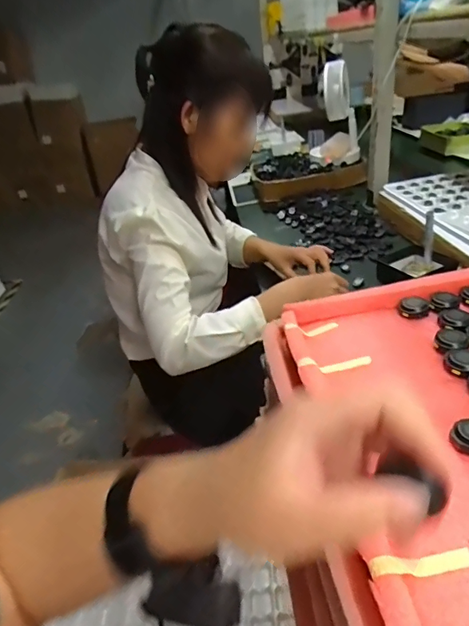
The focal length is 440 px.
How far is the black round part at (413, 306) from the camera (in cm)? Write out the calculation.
Edges: (397, 308), (430, 308)
Actual span ≈ 3.5 cm
Span in pixels = 430 - 397 = 33 px
Distance = focal length · actual span / span in pixels = 440 · 3.5 / 33 = 46.7 cm
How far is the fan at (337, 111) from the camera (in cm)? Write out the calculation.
Edges: (326, 62), (339, 165)
Actual span ≈ 32.8 cm
Span in pixels = √((339 - 326)² + (165 - 62)²) = 104 px
Distance = focal length · actual span / span in pixels = 440 · 32.8 / 104 = 138.8 cm
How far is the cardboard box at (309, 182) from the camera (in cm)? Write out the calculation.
Edges: (253, 188), (366, 177)
Actual span ≈ 37.8 cm
Span in pixels = √((366 - 253)² + (188 - 177)²) = 114 px
Distance = focal length · actual span / span in pixels = 440 · 37.8 / 114 = 145.9 cm
